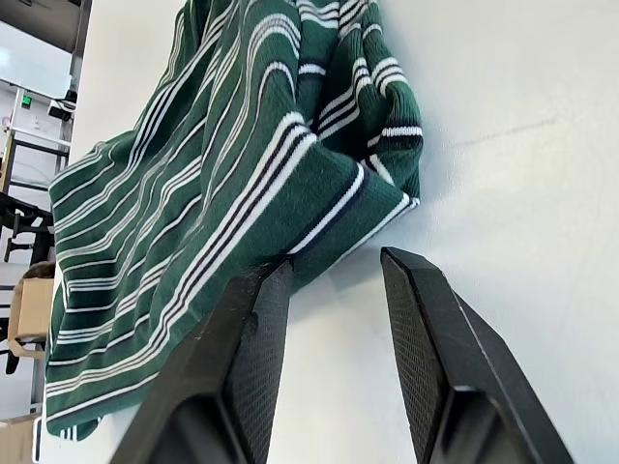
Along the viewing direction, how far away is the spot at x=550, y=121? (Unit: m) 0.086
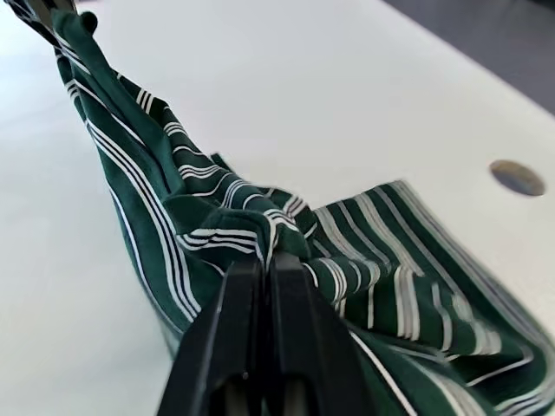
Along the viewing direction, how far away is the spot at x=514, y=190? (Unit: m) 0.227
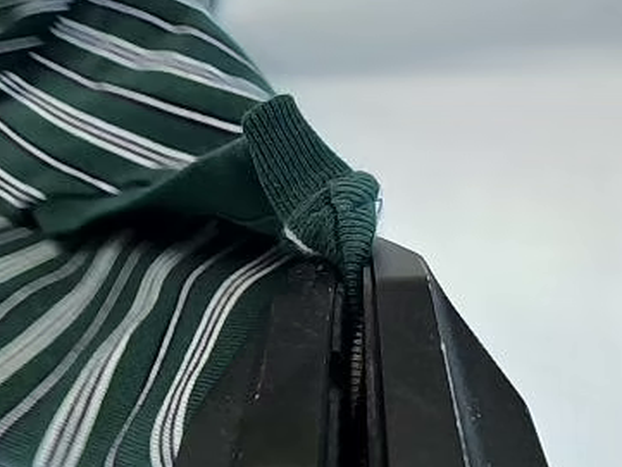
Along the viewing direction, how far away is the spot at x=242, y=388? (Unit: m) 0.062
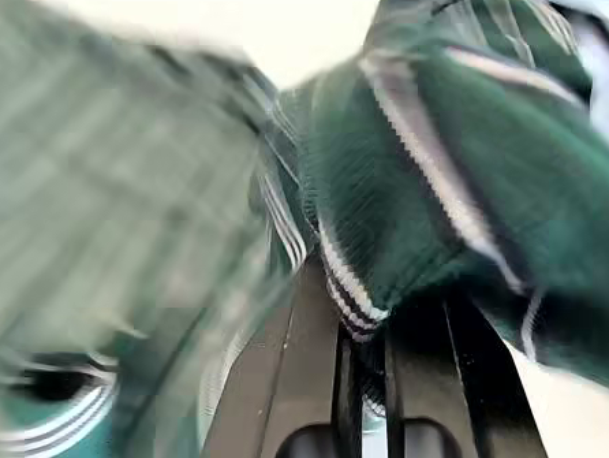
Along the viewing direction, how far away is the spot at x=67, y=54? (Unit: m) 0.297
